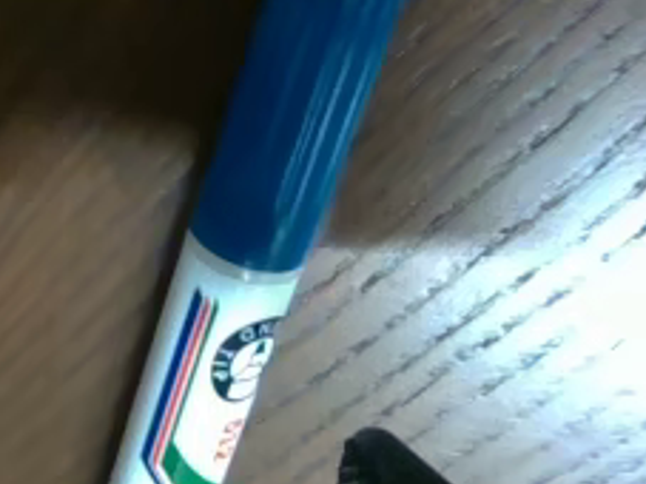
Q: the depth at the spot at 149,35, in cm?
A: About 11.3 cm.
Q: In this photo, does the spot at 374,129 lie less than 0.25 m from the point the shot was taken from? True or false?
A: True.
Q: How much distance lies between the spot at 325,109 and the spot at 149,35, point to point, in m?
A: About 0.027 m.
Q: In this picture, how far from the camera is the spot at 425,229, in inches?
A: About 4.8 in.
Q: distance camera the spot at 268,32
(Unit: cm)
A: About 10.0 cm.
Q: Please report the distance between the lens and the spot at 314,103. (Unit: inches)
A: About 4.0 in.
